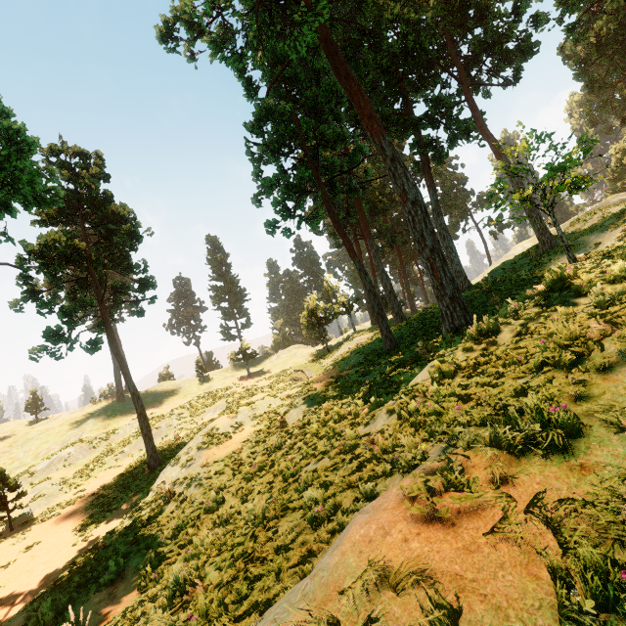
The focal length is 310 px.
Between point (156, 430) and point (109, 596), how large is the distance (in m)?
22.6

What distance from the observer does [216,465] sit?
44.8 ft

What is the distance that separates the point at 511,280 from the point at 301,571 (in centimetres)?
2084

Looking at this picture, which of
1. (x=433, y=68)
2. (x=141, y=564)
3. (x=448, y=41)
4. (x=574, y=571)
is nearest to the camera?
(x=574, y=571)

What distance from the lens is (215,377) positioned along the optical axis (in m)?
46.8

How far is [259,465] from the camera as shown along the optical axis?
11.9 meters

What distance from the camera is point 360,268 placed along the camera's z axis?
61.8 ft

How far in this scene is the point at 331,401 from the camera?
49.5 feet

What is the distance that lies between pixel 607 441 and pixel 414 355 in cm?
1226

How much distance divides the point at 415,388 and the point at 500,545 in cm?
555

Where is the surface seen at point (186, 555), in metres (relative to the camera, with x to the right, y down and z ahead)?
(-3.41, 6.51, 8.42)

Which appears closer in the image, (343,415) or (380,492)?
(380,492)

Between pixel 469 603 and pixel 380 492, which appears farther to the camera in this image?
pixel 380 492

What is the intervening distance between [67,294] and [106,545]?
60.6 feet

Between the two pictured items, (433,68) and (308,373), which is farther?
(433,68)

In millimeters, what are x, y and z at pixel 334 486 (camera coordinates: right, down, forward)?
(359, 2962, 5340)

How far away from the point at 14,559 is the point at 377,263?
98.5ft

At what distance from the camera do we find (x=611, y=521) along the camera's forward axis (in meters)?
1.63

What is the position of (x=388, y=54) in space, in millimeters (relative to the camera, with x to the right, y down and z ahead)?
(5551, -18946, 22922)

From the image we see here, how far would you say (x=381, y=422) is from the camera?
24.4 ft

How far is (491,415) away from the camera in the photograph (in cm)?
295

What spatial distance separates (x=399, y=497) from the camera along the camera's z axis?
8.50 feet

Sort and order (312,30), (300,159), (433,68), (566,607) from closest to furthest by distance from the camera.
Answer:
(566,607) → (312,30) → (300,159) → (433,68)
